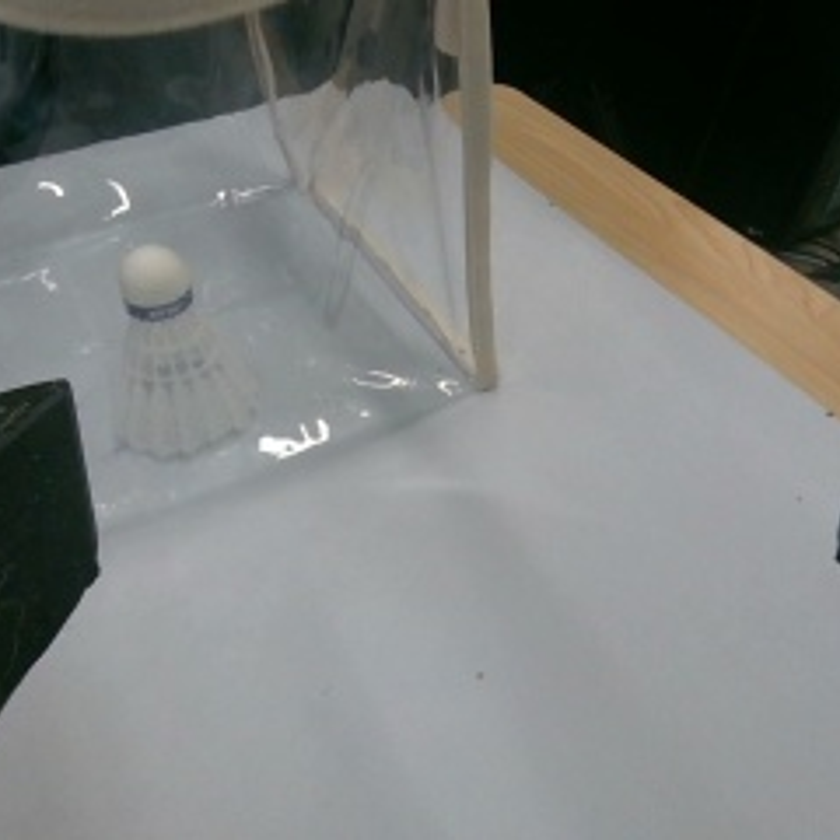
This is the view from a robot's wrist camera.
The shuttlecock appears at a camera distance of 0.35 metres.
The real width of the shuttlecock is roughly 0.05 metres.
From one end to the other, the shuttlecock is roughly 0.08 metres.
